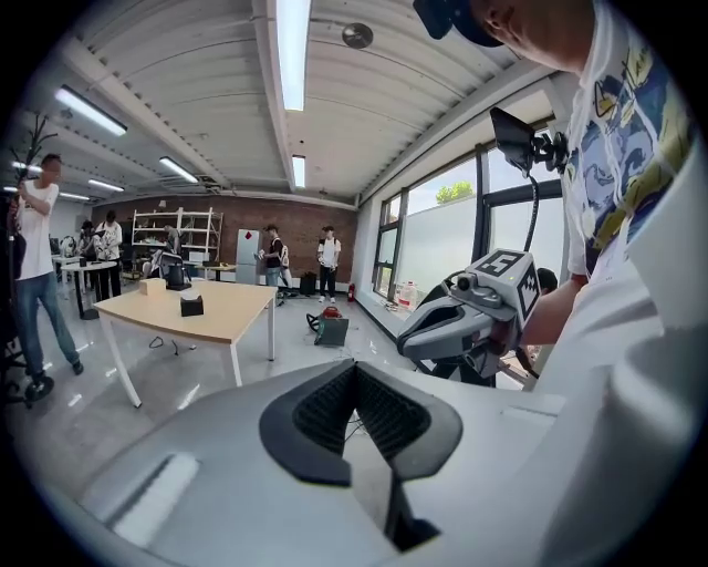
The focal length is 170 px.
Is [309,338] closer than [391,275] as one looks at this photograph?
Yes

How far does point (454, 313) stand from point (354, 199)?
4978mm

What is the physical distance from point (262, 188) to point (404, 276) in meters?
4.371

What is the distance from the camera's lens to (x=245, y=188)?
3.837 meters

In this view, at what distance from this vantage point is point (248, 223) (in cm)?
400.7

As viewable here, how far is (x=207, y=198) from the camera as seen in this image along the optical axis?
3525mm

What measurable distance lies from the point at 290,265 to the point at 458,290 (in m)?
4.743

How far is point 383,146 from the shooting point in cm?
217.7

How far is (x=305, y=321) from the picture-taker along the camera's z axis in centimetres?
268.1

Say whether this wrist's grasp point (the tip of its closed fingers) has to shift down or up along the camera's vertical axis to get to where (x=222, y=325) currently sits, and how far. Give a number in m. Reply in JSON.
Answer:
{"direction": "down", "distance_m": 0.147}

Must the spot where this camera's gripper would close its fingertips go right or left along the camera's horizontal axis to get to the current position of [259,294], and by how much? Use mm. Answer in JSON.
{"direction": "left", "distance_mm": 748}

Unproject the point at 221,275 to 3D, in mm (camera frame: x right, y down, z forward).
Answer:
(-3627, -155, 3917)

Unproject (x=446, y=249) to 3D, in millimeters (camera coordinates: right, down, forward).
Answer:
(1205, -403, 1976)

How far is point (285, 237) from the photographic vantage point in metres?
4.359

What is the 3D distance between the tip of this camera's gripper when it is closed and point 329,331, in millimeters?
1913

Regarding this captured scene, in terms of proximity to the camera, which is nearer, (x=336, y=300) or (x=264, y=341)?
(x=264, y=341)

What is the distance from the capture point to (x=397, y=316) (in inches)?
91.30

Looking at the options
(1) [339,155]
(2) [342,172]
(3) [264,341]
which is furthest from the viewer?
(2) [342,172]

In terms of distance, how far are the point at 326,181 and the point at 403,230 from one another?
222.9cm

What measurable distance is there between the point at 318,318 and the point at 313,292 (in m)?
2.346

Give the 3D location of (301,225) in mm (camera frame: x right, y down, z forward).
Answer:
(-1440, -1549, 4414)

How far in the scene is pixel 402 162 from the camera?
7.368ft

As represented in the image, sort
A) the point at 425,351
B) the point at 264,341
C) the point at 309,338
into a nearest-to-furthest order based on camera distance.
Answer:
1. the point at 425,351
2. the point at 264,341
3. the point at 309,338

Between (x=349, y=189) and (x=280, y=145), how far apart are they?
92.47 inches

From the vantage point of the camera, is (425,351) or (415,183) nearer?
(425,351)

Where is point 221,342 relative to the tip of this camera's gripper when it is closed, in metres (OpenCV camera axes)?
(-0.529, 0.193, 0.429)

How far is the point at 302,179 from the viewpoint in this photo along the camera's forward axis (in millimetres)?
2885
